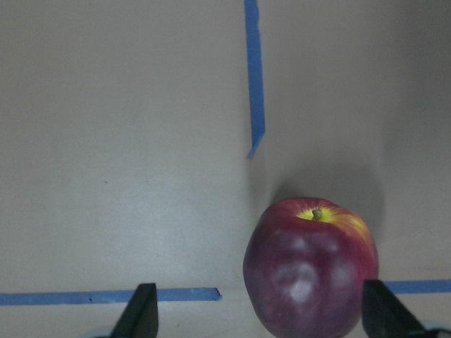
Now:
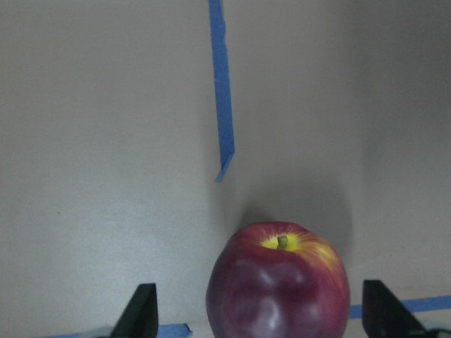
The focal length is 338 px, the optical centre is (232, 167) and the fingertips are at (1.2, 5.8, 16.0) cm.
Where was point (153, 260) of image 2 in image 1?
[188, 228]
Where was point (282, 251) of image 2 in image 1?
[317, 222]
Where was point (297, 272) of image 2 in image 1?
[333, 241]
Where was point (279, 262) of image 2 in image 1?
[316, 231]
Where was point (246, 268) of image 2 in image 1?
[285, 237]
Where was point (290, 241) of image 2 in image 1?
[324, 214]
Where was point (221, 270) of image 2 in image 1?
[260, 238]
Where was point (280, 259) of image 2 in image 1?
[317, 229]
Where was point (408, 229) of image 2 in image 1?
[437, 211]
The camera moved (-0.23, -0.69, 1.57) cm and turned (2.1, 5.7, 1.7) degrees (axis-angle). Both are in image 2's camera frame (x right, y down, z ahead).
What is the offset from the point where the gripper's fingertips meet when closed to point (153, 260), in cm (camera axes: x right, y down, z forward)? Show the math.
In image 1: (188, 228)
Lens distortion: small
Corrected for the turn = (188, 228) rotated by (-2.1, -5.7, -1.7) degrees = (155, 244)
Parallax in y = 244 - 260 = -16 px
Pixels from centre = 244 - 167 = 77 px
Depth = (focal length × move down - pixels from centre × move ahead) / parallax = (338 × (-0.69) - 77 × 1.57) / (-16) = (-233.22 - 120.89) / (-16) = -354.11 / (-16) = 22.1 cm
Right of the camera = (x - centre x) × depth / focal length = (153 - 232) × 22.1 / 338 = -5.2 cm
Down from the camera = (y - centre y) × depth / focal length = (260 - 167) × 22.1 / 338 = 6.1 cm
From the fingertips = (right, down, depth) - fingertips = (-5.2, 6.1, 22.1) - (1.2, 5.8, 16.0) = (-6.4, 0.3, 6.1) cm
Between the fingers? no
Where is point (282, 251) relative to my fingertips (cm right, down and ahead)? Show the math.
In image 1: (317, 222)
Lens distortion: small
Corrected for the turn = (317, 222) rotated by (-2.1, -5.7, -1.7) degrees = (284, 232)
Parallax in y = 232 - 251 = -19 px
Pixels from centre = 232 - 167 = 65 px
Depth = (focal length × move down - pixels from centre × move ahead) / parallax = (338 × (-0.69) - 65 × 1.57) / (-19) = (-233.22 - 102.05) / (-19) = -335.27 / (-19) = 17.6 cm
Right of the camera = (x - centre x) × depth / focal length = (282 - 232) × 17.6 / 338 = 2.6 cm
Down from the camera = (y - centre y) × depth / focal length = (251 - 167) × 17.6 / 338 = 4.4 cm
From the fingertips = (right, down, depth) - fingertips = (2.6, 4.4, 17.6) - (1.2, 5.8, 16.0) = (1.4, -1.4, 1.6) cm
Between the fingers? no
